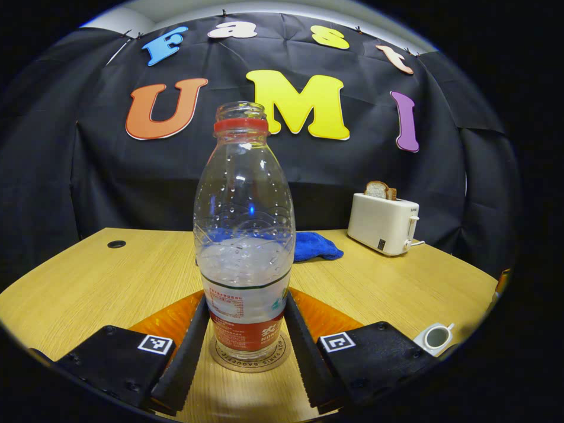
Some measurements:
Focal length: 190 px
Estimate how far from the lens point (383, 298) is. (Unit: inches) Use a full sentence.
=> The range from the camera to point (383, 298) is 10 inches.
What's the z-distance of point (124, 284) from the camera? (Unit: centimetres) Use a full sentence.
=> The camera sees point (124, 284) at a depth of 21 centimetres.
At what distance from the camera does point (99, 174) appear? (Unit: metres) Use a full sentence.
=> Point (99, 174) has a depth from the camera of 0.40 metres.
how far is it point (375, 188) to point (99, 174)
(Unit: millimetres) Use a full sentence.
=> The actual distance between point (375, 188) and point (99, 174) is close to 888 millimetres.
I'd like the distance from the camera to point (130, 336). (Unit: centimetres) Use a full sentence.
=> Measured from the camera, point (130, 336) is 5 centimetres away.
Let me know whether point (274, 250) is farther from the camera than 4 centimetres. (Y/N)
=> Y.
